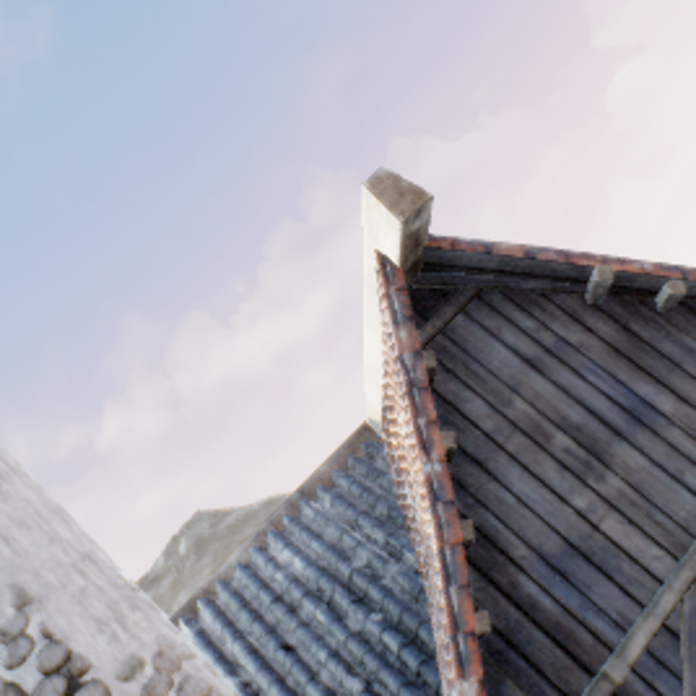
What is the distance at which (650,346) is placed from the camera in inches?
188

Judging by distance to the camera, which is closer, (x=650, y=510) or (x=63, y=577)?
(x=63, y=577)

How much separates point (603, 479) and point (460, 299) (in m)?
1.27

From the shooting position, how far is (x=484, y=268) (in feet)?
16.0

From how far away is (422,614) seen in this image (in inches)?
231

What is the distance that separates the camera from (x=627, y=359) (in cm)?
473

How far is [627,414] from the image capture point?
4601 millimetres

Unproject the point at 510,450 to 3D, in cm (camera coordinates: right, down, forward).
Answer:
(87, 53, 453)

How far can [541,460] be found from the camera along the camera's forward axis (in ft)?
14.8

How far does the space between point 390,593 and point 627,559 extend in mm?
2232

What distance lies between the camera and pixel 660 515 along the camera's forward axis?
437 cm

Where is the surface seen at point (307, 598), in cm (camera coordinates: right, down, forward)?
(-30, 184, 639)

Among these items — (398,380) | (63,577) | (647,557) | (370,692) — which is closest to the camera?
(63,577)

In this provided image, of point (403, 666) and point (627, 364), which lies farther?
point (403, 666)

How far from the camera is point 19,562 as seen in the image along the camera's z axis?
13.1ft

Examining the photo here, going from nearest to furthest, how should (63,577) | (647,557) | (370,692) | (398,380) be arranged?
1. (63,577)
2. (647,557)
3. (398,380)
4. (370,692)

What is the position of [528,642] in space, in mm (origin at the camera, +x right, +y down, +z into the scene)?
(867, 1392, 4132)

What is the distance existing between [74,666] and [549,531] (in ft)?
7.69

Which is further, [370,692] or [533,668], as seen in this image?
[370,692]

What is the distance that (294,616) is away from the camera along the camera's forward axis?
634cm

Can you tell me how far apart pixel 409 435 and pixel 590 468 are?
99cm

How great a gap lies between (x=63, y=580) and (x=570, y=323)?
3.01 meters

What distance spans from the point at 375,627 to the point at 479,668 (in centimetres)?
219
